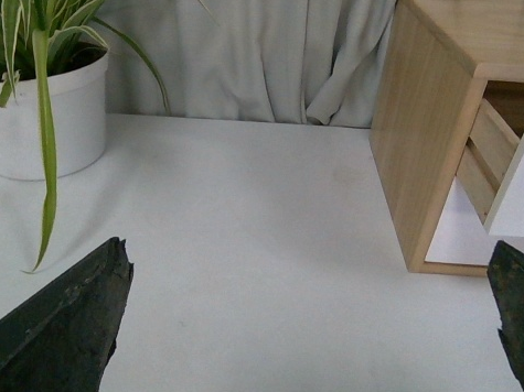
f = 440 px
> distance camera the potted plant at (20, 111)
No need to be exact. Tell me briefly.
Around 44cm.
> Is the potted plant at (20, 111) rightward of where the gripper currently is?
No
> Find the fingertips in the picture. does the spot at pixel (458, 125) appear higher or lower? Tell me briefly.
In the picture, the spot at pixel (458, 125) appears higher than the fingertips.
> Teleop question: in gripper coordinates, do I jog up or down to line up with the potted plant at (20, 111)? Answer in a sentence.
Go down.
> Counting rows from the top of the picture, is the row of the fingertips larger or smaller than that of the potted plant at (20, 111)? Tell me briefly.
The row number is larger for the fingertips.
